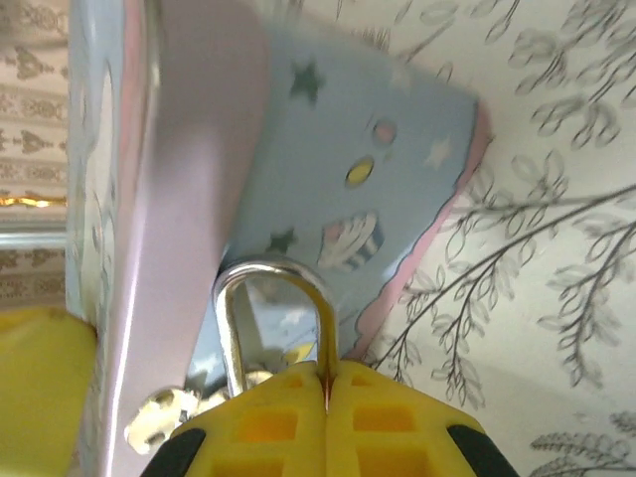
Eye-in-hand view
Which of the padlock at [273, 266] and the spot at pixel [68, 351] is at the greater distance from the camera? spot at pixel [68, 351]
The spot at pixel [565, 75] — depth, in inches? 3
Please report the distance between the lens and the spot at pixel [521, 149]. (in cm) 8
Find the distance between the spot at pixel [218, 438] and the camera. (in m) 0.06
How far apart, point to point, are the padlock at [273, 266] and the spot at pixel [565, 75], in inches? 3
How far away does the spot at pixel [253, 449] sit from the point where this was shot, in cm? 6
